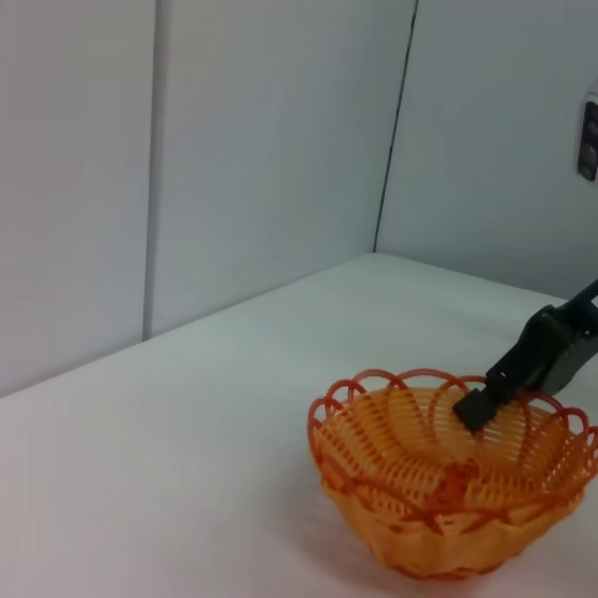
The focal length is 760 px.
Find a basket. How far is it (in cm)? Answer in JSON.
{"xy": [439, 497], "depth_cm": 39.5}
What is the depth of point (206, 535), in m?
0.361
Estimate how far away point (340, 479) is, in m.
0.343
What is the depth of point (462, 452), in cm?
41.8
